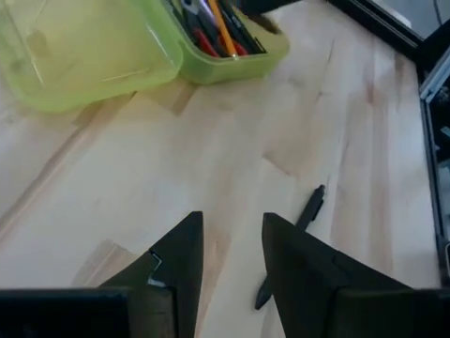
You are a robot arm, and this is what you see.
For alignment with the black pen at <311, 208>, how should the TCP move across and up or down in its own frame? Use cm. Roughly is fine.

Right by 9 centimeters, then down by 7 centimeters

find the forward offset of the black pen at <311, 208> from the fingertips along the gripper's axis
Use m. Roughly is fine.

About 0.16 meters

